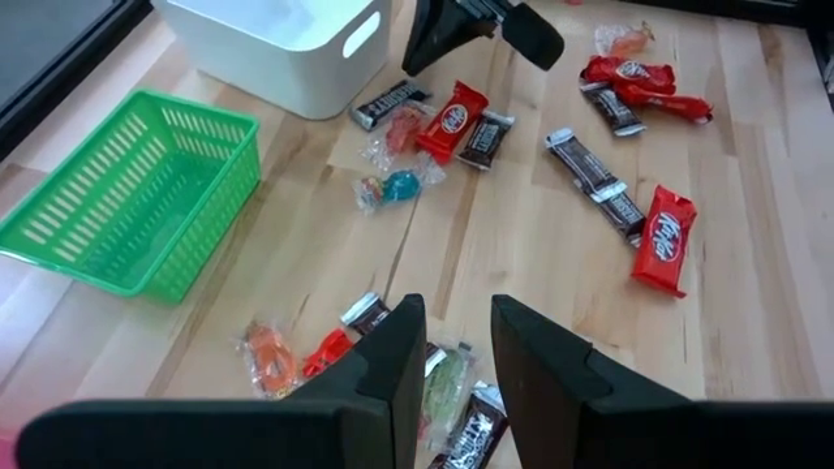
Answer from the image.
Operator: The arm nudges the red wrapper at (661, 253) directly toward the red candy bar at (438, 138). In which image direction does the red wrapper move, right or left?
Robot: left
Operator: To have a horizontal scan of the image reach the red wrapper only after the red candy bar, should it begin at the left or right edge?
Robot: left
Operator: Were the photo printed and hung upside down on a wall, which of the red candy bar or the red wrapper would be seen nearer the ceiling?
Robot: the red wrapper
